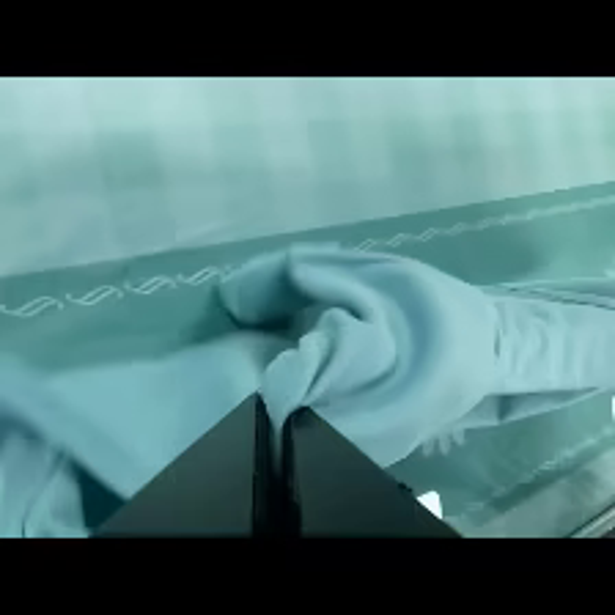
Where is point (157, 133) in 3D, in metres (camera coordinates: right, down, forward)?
(-0.082, -0.117, 0.417)

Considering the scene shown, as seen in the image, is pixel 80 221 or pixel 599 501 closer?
pixel 80 221

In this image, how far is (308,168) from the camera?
476 millimetres

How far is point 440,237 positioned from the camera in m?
0.53

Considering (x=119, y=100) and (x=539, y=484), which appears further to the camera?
(x=539, y=484)

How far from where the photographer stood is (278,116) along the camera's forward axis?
0.47 metres

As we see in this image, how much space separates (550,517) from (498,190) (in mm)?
295

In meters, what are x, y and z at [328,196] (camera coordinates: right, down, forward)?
(0.030, -0.088, 0.476)

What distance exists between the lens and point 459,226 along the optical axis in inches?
21.18

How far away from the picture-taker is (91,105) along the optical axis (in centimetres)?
39.5

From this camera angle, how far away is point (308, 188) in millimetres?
471

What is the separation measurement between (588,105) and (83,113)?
50.6 cm

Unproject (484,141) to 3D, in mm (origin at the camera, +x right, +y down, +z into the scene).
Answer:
(171, -153, 571)

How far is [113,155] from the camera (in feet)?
1.31

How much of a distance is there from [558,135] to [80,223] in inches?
18.42

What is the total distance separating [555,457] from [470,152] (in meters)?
0.28

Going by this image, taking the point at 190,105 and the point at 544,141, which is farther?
the point at 544,141

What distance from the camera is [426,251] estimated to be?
51.4 centimetres

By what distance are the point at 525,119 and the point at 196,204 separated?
352mm

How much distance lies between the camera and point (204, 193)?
1.377 ft

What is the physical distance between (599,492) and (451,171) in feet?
1.13
